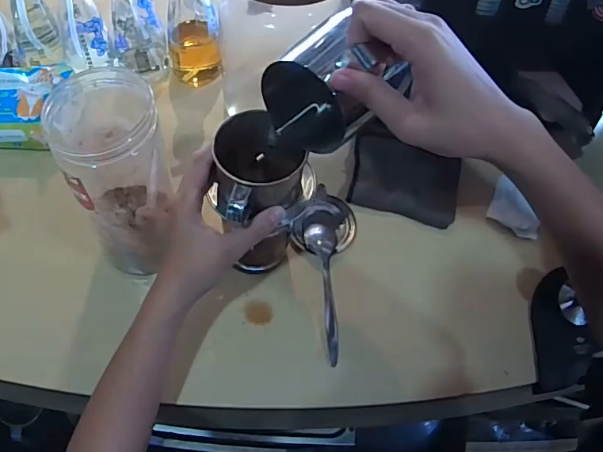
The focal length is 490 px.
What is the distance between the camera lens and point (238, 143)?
1.309 ft

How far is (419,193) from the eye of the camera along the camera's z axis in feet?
1.830

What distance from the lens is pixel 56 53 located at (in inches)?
21.92

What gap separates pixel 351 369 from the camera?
1.518ft

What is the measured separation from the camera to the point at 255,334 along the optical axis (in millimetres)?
468

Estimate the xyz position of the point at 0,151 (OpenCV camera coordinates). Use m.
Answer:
(-0.375, -0.085, 0.522)

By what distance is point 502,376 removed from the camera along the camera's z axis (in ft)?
1.545

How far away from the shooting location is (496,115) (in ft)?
0.834

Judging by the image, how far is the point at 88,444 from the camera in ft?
1.129

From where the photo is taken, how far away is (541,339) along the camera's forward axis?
19.22 inches

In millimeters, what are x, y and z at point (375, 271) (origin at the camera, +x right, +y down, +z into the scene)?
(79, 49, 513)

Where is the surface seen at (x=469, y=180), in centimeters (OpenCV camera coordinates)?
(20.9, -4.8, 57.7)
